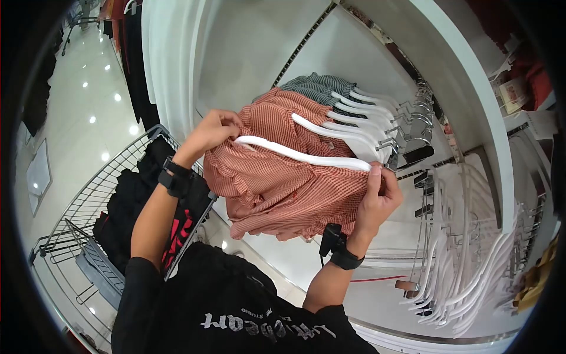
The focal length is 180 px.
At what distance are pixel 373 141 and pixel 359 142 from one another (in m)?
0.03

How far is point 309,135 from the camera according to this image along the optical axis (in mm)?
337

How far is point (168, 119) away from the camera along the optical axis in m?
0.57

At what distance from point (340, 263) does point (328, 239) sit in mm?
52

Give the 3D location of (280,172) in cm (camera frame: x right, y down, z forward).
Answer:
(-1.7, -0.7, 32.1)

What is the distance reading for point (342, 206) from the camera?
32.2 centimetres

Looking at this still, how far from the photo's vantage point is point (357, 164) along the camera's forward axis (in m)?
0.24

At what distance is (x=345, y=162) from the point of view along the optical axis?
25.2 centimetres

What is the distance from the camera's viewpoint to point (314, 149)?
35.0 centimetres

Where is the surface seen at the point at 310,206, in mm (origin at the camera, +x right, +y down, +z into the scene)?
(39, 58, 346)

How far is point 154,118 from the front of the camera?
0.72 meters

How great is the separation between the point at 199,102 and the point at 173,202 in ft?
4.00

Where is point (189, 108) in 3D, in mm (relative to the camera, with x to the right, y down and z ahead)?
(-321, -216, 485)

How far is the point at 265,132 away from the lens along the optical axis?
0.36m

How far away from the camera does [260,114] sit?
34.4 cm

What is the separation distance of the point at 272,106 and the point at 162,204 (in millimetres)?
257
